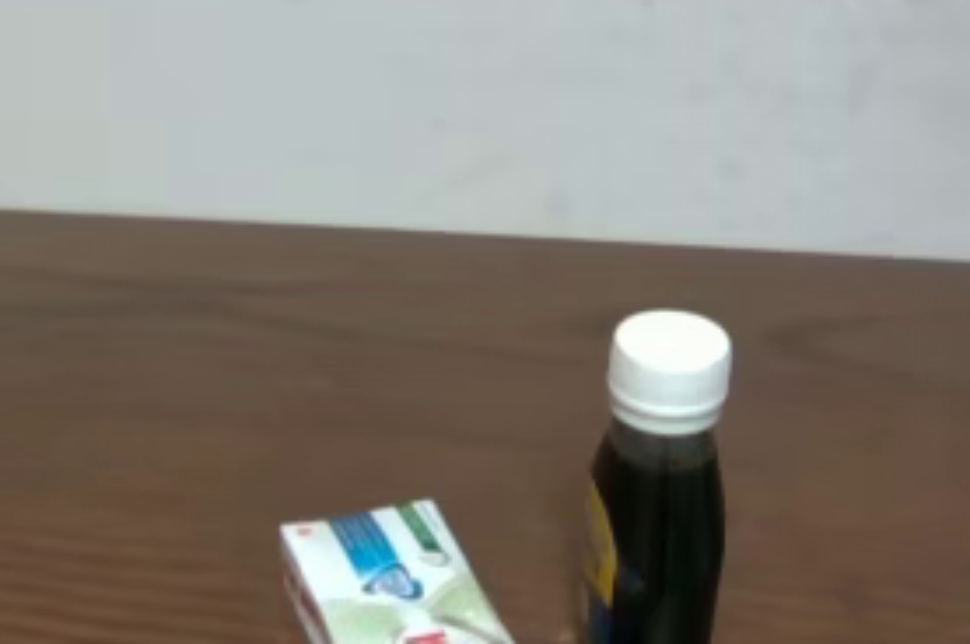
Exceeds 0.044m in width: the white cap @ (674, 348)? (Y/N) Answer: N
